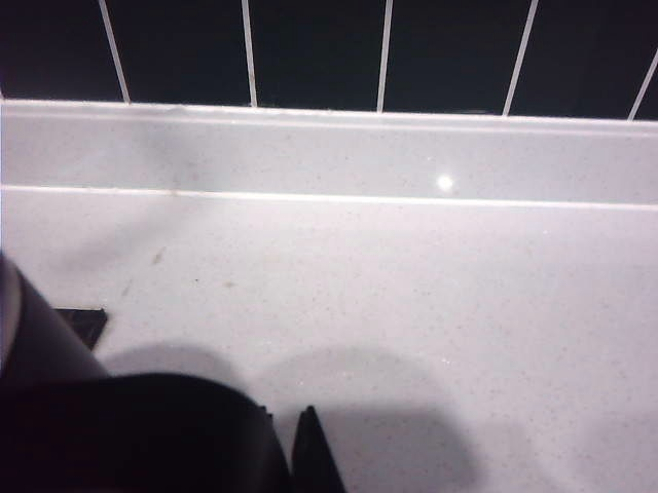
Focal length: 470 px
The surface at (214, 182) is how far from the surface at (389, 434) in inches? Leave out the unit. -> 7.6
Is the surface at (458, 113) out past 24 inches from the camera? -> Nope
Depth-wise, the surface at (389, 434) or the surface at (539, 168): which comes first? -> surface at (389, 434)
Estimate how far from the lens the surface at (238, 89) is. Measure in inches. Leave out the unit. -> 11.1
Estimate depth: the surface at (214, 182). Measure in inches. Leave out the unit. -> 12.0
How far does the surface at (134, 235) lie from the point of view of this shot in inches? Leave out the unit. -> 10.9
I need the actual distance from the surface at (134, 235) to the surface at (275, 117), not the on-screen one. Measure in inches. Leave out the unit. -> 4.3
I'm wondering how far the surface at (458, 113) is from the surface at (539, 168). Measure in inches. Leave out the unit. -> 2.5
